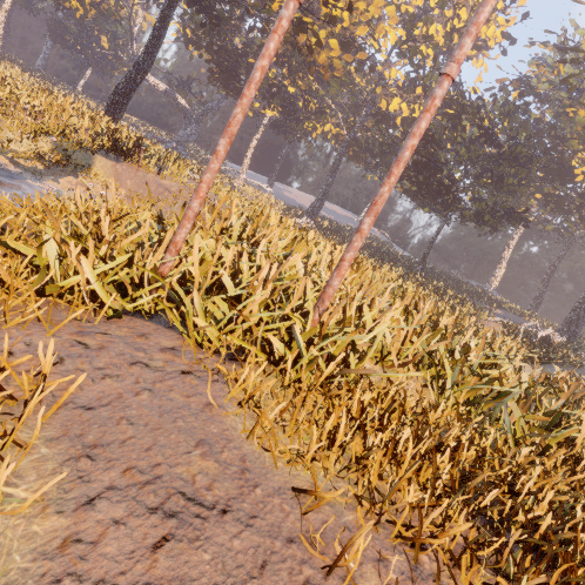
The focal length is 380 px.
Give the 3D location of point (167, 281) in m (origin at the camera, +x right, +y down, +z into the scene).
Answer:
(-1.60, -0.16, 5.05)

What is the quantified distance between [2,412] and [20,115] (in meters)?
17.9

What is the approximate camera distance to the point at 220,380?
4.10 m

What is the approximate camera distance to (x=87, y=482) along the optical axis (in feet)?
8.07

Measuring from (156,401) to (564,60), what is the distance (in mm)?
40483

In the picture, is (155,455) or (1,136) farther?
(1,136)

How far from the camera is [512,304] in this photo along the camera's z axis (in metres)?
44.5

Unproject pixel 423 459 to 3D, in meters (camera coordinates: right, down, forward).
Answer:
(1.25, 1.58, 3.52)

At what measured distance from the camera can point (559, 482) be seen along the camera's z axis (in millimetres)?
3790

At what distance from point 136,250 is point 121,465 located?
305cm

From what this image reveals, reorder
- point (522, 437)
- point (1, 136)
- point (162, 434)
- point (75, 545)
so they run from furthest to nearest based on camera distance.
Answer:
point (1, 136) > point (522, 437) > point (162, 434) > point (75, 545)

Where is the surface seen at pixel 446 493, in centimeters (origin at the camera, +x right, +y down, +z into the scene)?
(131, 169, 312)

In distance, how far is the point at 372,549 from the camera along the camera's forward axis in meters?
2.59

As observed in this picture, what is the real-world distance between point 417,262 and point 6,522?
47094 millimetres

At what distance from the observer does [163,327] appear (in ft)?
16.7

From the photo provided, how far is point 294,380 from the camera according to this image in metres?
4.27

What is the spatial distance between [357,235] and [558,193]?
4800 centimetres

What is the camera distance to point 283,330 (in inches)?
191

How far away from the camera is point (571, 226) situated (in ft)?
129

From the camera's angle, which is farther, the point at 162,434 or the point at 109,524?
the point at 162,434

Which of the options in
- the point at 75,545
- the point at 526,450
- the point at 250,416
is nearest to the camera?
the point at 75,545

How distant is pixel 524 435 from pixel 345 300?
2.92 meters

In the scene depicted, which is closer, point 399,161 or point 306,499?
point 306,499
